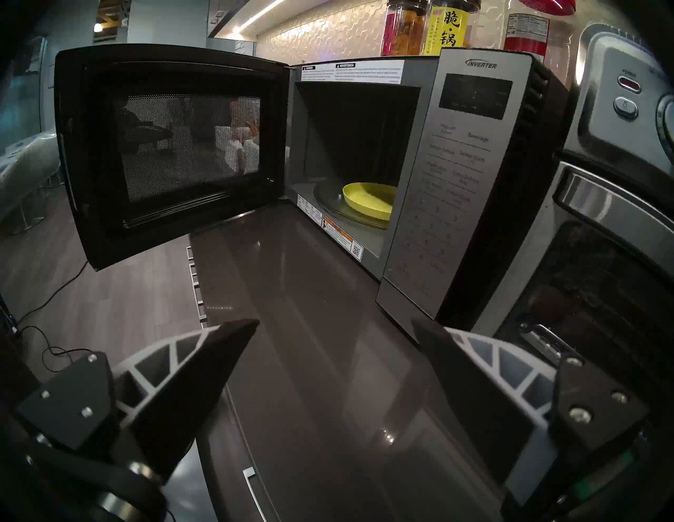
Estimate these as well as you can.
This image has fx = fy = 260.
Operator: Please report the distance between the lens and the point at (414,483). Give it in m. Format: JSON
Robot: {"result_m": 0.178}
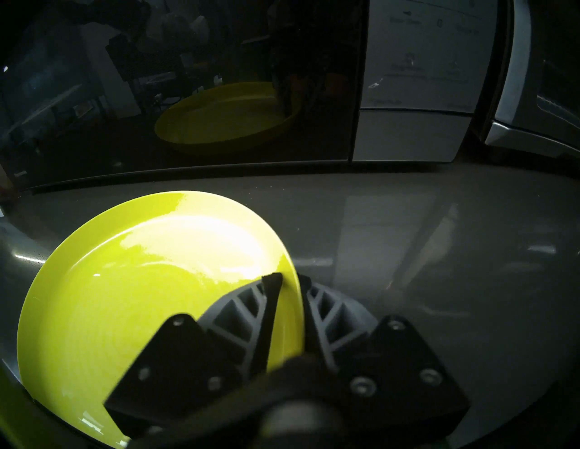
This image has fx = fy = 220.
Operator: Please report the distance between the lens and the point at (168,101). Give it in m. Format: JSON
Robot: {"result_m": 0.139}
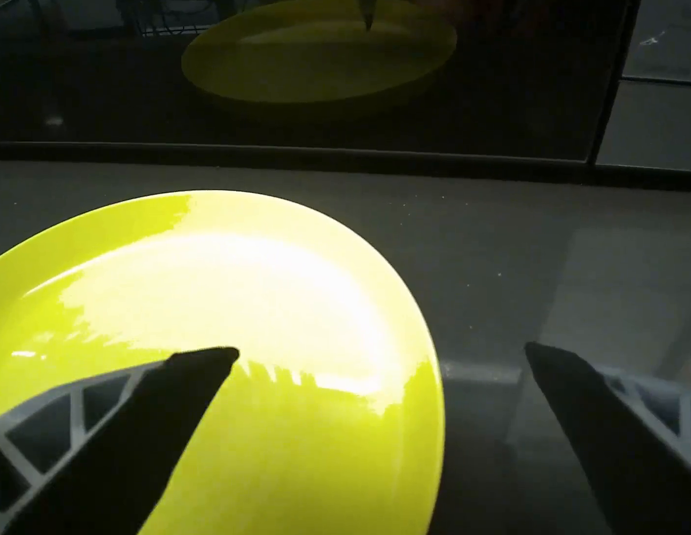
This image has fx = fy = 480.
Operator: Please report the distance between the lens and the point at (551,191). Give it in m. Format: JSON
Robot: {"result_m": 0.210}
